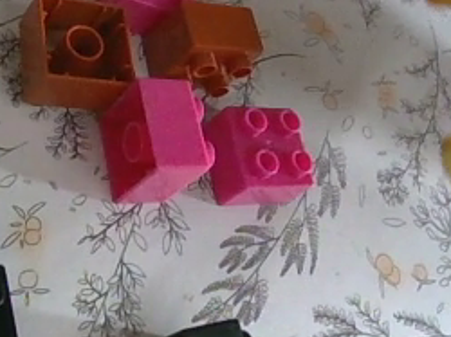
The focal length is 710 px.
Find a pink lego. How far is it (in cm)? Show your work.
Location: (266, 164)
Edges: (257, 109), (262, 203)
Size in pixels = √((262 − 257)² + (203 − 109)²) = 94 px
Physical size ≈ 3.4 cm
Depth = focal length × physical size / size in pixels = 710 × 3.4 / 94 = 25.7 cm
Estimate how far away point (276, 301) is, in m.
0.247
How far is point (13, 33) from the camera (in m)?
0.242
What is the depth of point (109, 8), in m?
0.239
